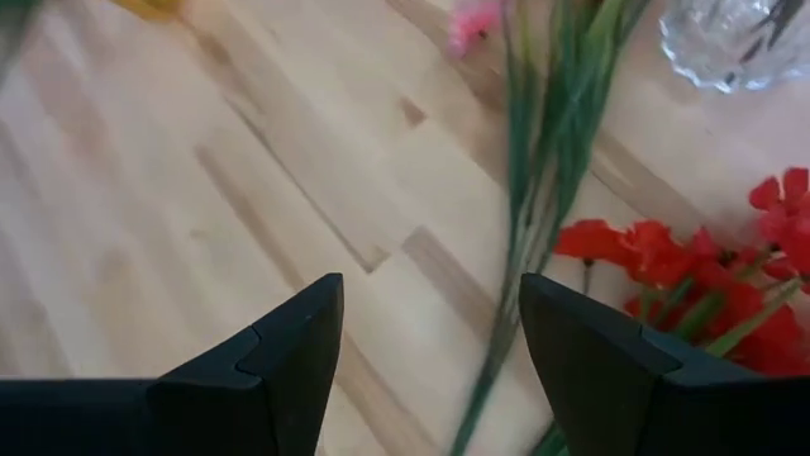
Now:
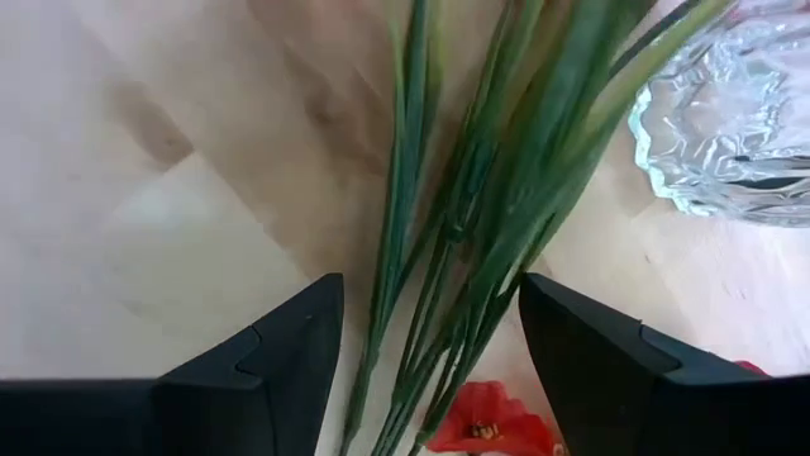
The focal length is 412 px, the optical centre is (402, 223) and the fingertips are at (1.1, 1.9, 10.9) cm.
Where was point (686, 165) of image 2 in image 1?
[713, 64]
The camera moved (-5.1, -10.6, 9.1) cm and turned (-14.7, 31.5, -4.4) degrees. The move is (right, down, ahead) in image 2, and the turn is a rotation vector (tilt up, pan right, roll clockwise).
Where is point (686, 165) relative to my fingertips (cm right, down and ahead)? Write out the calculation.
In image 1: (713, 64)
Lens distortion: small
Corrected for the turn = (713, 64) rotated by (14.7, -31.5, 4.4) degrees = (471, -6)
Parallax in x = 471 - 686 = -215 px
Pixels from centre = 471 - 402 = 69 px
Depth = (focal length * move right - pixels from centre * move ahead) / parallax = (412 * (-5.1) - 69 * 9.1) / (-215) = (-2101.2 - 627.9) / (-215) = -2729.1 / (-215) = 12.7 cm
Right of the camera = (x - centre x) * depth / focal length = (686 - 402) * 12.7 / 412 = 8.8 cm
Down from the camera = (y - centre y) * depth / focal length = (165 - 223) * 12.7 / 412 = -1.8 cm
Offset = (right, down, depth) - fingertips = (8.8, -1.8, 12.7) - (1.1, 1.9, 10.9) = (7.7, -3.7, 1.8) cm
Between the fingers? no
